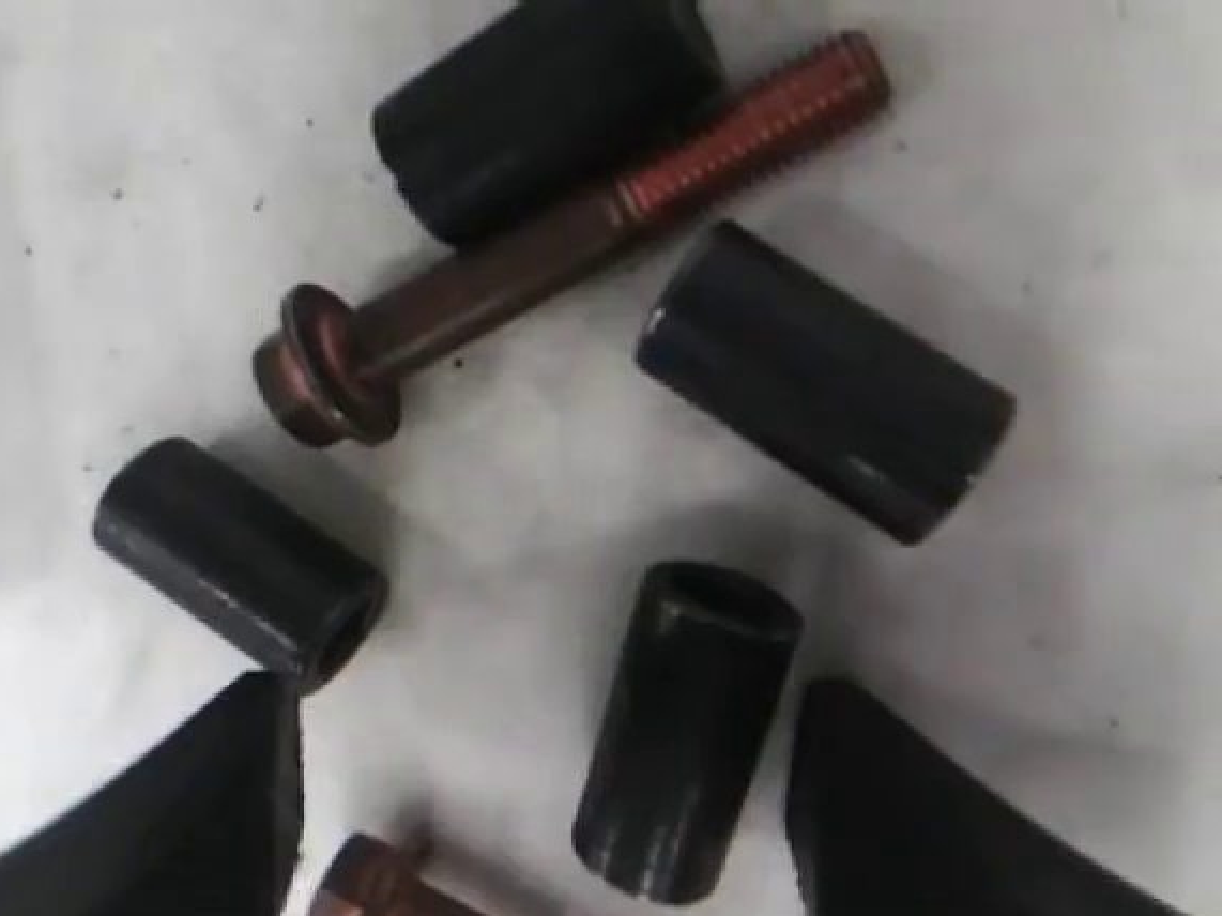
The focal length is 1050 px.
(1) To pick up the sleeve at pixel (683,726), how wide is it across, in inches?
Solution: Around 0.7 in.
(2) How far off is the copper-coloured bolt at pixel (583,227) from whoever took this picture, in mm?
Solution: Around 113 mm.
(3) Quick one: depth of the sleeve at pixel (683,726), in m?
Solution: Around 0.113 m.
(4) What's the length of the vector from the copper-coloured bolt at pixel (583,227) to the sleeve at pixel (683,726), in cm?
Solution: Around 5.4 cm.
